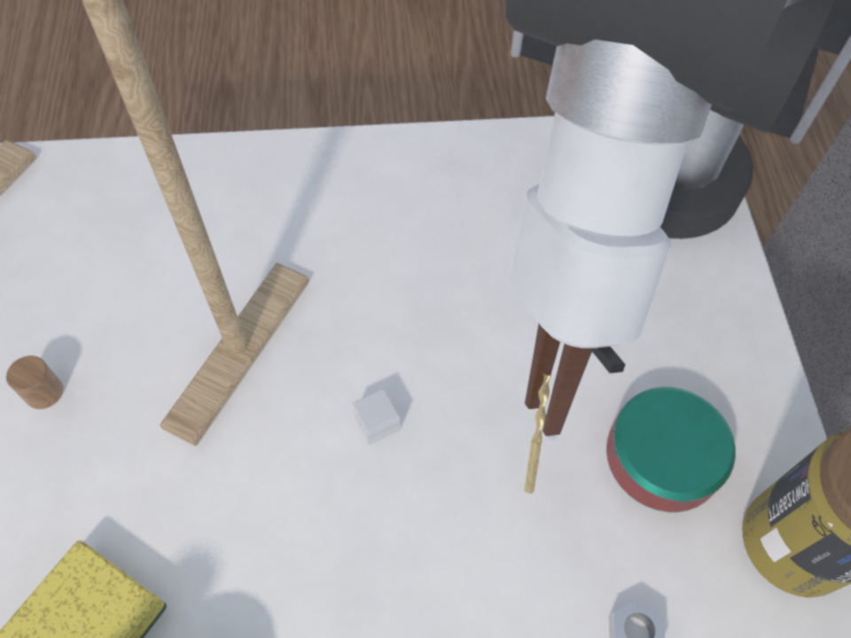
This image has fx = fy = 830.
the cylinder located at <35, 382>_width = 2.8 cm
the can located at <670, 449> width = 8.3 cm
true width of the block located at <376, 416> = 2.8 cm
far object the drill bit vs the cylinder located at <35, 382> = the cylinder
